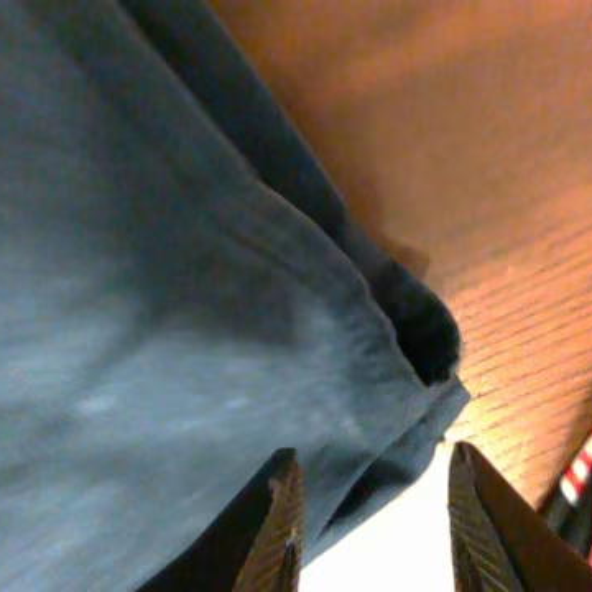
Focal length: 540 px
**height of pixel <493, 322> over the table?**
around 0.0 cm

